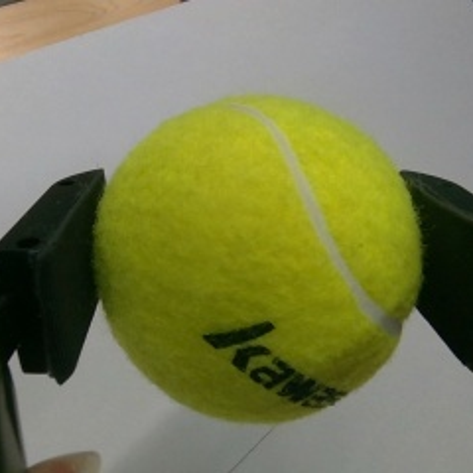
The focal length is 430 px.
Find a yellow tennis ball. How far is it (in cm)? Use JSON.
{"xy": [259, 259], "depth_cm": 7.3}
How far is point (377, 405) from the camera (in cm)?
20.4
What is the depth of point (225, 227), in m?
0.07
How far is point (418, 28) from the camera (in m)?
0.42
